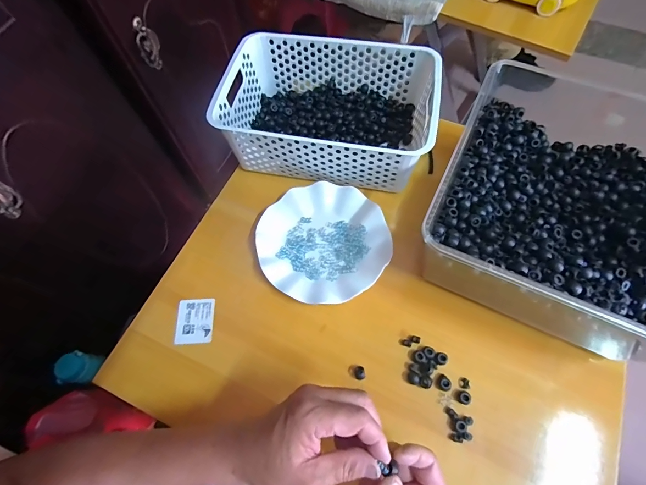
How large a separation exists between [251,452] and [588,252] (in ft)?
1.45

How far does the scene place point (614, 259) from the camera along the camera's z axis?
1.354ft

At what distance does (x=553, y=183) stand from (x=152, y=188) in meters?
0.81

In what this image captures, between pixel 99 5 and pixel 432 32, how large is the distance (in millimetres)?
783

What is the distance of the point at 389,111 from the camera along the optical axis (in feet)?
1.87

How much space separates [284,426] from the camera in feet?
0.89

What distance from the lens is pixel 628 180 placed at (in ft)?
1.41

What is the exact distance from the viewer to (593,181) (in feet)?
1.46

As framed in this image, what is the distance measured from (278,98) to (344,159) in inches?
9.32

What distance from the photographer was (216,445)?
0.29 metres

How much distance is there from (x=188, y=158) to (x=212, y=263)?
1.542 feet

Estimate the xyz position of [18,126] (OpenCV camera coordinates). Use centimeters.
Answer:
(-46.2, -17.6, 50.8)

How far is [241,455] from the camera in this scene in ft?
0.92

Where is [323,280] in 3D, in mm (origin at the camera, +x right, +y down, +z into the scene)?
(0, 53, 464)

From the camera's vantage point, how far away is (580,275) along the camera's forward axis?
37.0 centimetres

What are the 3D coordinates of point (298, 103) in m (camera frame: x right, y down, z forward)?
(-0.044, -0.243, 0.585)

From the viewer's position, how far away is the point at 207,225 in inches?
19.95

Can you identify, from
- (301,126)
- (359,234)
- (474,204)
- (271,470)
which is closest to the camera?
(271,470)

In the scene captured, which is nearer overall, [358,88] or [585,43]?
[358,88]

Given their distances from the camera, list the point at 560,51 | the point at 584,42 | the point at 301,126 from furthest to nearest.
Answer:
1. the point at 584,42
2. the point at 560,51
3. the point at 301,126

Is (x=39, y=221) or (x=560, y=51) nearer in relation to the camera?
(x=39, y=221)

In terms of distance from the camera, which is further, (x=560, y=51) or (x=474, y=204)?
(x=560, y=51)

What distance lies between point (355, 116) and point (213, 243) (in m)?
0.31
